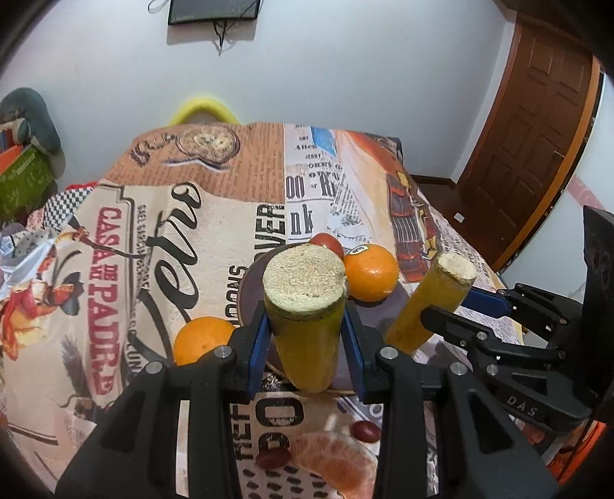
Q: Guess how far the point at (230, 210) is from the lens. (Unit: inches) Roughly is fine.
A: The distance from the camera to the point at (230, 210) is 13 inches.
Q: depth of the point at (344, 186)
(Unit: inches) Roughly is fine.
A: Measured from the camera, the point at (344, 186) is 16 inches away.
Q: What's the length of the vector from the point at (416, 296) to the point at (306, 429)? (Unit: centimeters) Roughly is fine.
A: As the crow flies, the point at (416, 296) to the point at (306, 429) is 14 centimeters.
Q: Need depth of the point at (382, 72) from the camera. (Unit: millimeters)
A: The distance from the camera to the point at (382, 72) is 1040 millimeters.
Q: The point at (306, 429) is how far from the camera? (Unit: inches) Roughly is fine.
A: The point at (306, 429) lies at roughly 6 inches from the camera.
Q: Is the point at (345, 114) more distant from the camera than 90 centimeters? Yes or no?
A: yes
